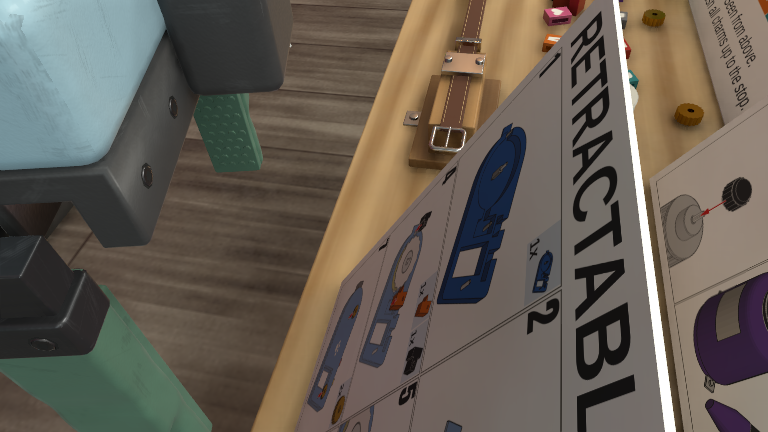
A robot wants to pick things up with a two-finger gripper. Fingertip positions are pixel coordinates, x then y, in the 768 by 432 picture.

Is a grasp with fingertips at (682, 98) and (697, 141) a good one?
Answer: Yes

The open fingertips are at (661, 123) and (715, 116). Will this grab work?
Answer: Yes

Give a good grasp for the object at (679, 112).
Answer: [[663, 112], [711, 126]]

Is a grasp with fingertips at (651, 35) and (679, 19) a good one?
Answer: No

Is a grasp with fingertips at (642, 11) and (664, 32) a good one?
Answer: Yes

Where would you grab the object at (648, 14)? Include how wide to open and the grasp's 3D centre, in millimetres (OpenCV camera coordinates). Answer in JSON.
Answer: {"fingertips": [[633, 18], [672, 25]], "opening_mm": 47, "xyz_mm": [342, -247, 697]}

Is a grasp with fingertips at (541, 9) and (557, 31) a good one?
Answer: Yes

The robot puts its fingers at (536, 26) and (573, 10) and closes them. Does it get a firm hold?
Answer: No

